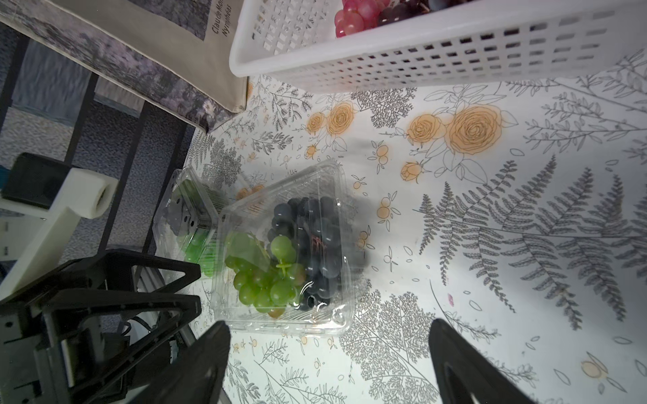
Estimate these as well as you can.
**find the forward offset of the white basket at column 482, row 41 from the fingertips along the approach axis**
Approx. 9.3 centimetres

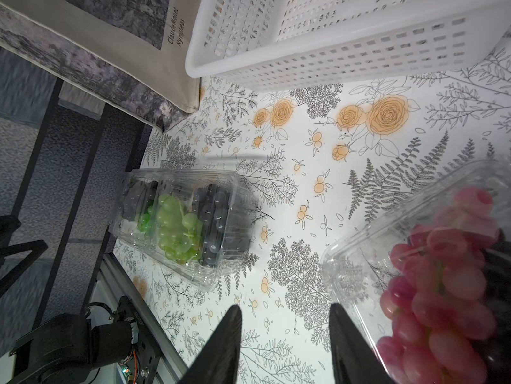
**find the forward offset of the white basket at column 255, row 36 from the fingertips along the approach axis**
Approx. 33.1 centimetres

